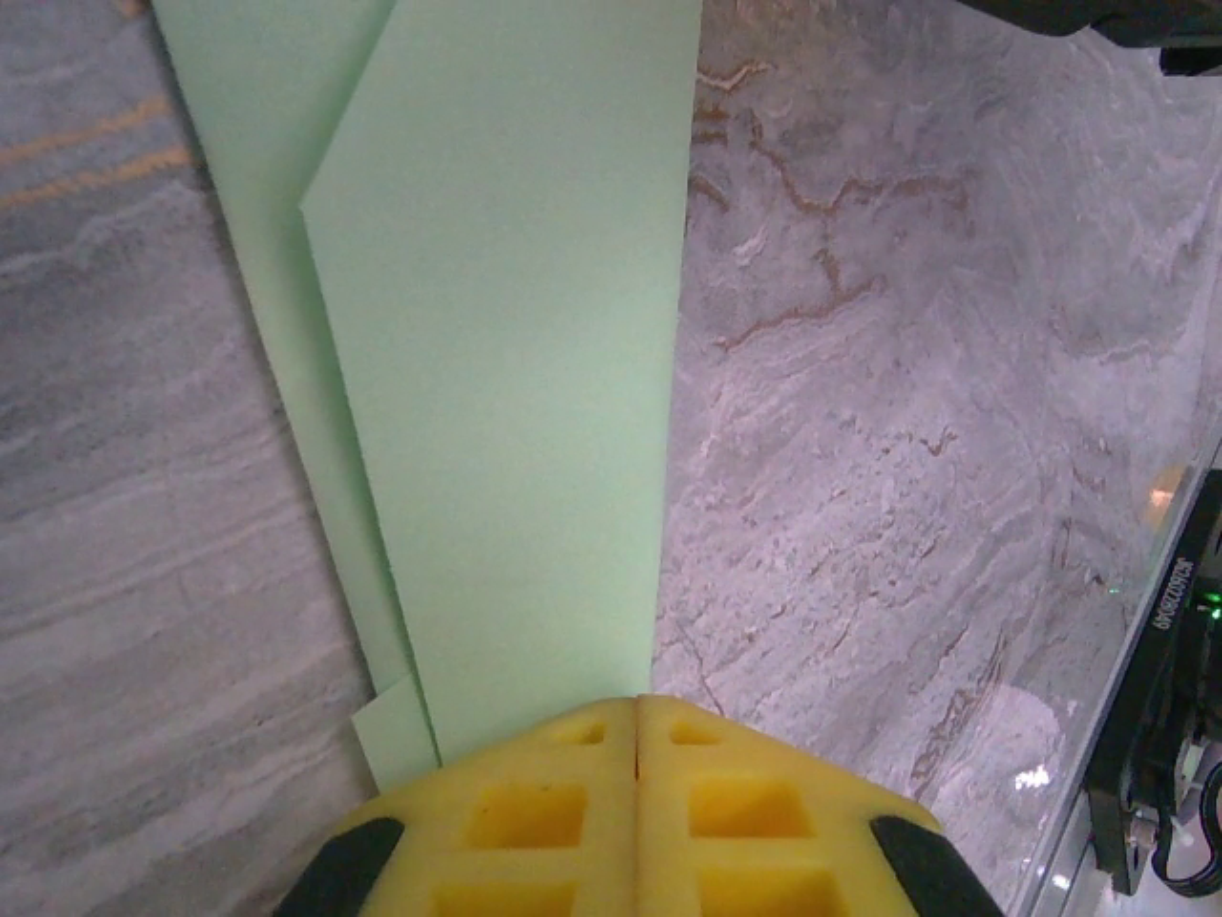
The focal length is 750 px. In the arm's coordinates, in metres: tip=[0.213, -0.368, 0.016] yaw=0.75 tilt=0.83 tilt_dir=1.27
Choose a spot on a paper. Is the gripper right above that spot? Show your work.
Paper: pixel (518, 342)
Going straight down, the gripper lands at: (610, 731)
Error right in the image ~ -0.017 m
Error up in the image ~ 0.048 m
Image right, in the arm's axes = (cos(yaw), sin(yaw)) = (cos(0.75), sin(0.75)) = (0.732, 0.682)
Image up, in the arm's axes = (-sin(yaw), cos(yaw)) = (-0.682, 0.732)
Move = error right * image right + error up * image up = -0.017 * (0.732, 0.682) + 0.048 * (-0.682, 0.732) = (-0.045, 0.024) m
Goal = tip + move = (0.213, -0.368) + (-0.045, 0.024) = (0.168, -0.344) m
Length of the move = sqrt((-0.045)**2 + 0.024**2) = 0.051 m
Lined up (within 0.02 m)? 0.051 >= 0.02, so no
